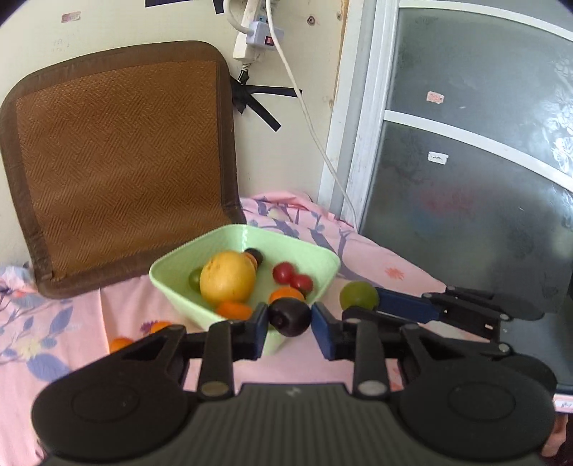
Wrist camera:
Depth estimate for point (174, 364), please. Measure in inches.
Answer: Around 3.0 in
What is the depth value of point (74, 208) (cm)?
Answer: Around 29.3 cm
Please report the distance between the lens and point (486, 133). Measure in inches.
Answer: Around 13.6 in
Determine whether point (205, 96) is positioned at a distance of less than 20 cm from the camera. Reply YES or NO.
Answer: NO
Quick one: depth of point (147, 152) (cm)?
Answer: Around 34.1 cm
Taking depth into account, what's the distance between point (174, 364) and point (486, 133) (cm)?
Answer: Around 52.1 cm
